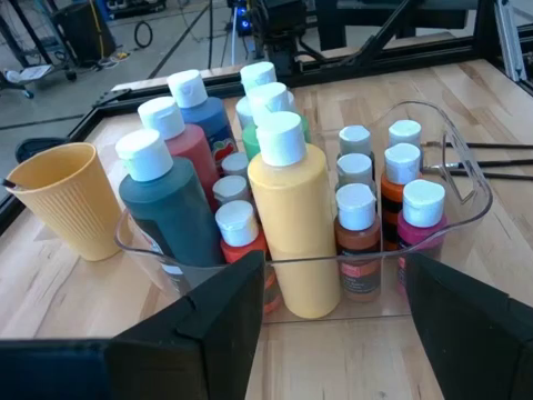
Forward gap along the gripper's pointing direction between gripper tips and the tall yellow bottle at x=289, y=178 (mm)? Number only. 102
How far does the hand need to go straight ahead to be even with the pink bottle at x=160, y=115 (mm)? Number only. 157
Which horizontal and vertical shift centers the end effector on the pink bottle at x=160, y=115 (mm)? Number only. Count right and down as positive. -110, -28
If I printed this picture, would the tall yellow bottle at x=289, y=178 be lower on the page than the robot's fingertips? no
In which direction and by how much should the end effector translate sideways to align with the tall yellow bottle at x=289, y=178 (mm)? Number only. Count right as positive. -18
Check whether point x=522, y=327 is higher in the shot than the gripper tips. no
